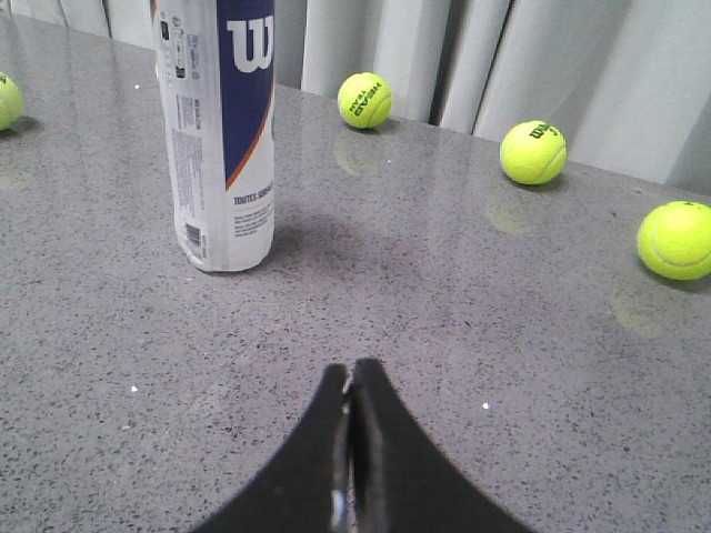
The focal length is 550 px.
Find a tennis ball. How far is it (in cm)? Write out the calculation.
Position in the image: (534, 154)
Edges: (533, 121), (533, 183)
Span in pixels = 183 - 121 = 62 px
Real span ≈ 6.4 cm
Depth = focal length · real span / span in pixels = 550 · 6.4 / 62 = 56.8 cm
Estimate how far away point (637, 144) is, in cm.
64.8
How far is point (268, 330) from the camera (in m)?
0.374
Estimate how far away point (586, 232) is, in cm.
53.2
